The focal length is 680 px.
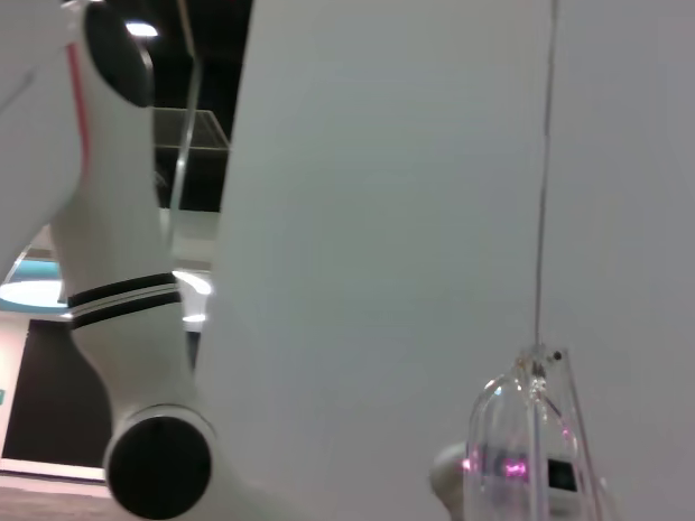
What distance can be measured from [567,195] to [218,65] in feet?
12.237

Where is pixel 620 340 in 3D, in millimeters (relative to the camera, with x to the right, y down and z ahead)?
(301, 88, 752)

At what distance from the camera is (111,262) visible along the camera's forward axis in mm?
413

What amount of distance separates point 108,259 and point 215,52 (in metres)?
4.005

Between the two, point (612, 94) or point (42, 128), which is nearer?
point (42, 128)

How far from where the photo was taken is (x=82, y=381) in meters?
5.046

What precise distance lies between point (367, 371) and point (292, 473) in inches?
5.60

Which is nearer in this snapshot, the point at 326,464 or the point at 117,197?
the point at 117,197

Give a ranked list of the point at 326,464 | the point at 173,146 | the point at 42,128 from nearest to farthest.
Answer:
1. the point at 42,128
2. the point at 326,464
3. the point at 173,146

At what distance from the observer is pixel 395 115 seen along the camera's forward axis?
86.2 cm

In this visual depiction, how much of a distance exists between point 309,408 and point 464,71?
1.517 ft

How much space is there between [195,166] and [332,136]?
317.7 centimetres

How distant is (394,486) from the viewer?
75.3cm

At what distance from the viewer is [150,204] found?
0.433m

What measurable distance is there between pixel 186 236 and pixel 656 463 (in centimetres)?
277.3

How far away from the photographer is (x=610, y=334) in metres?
0.755

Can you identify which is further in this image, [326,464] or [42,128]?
[326,464]

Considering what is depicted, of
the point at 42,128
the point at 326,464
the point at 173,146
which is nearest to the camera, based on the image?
the point at 42,128

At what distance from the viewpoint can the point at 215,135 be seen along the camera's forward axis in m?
4.178

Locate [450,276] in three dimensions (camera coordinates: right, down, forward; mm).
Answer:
(121, 18, 796)

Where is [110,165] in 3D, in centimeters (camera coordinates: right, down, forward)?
(-14.1, -5.7, 40.9)

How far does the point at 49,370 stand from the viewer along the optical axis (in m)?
5.105

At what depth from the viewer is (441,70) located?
87.2cm
